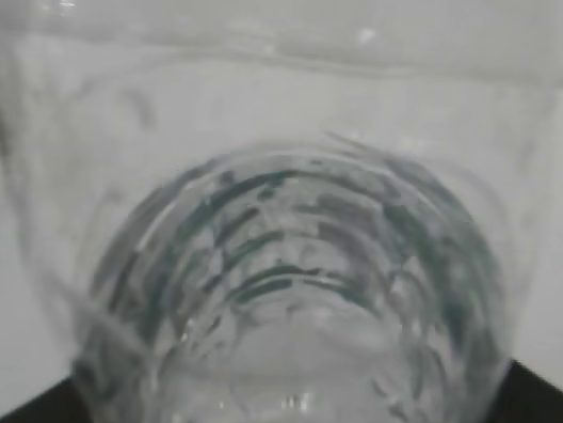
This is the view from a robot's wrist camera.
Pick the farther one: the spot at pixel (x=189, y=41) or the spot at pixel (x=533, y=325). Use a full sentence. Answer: As for the spot at pixel (x=189, y=41) and the spot at pixel (x=533, y=325), the farther away is the spot at pixel (x=189, y=41).
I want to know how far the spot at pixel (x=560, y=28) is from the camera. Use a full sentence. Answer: The spot at pixel (x=560, y=28) lies at roughly 14.4 in from the camera.
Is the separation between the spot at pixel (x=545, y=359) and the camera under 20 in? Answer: Yep
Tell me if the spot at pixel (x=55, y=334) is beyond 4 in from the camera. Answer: Yep
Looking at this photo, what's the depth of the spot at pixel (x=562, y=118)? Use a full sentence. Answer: In camera coordinates, the spot at pixel (x=562, y=118) has a depth of 13.8 in.
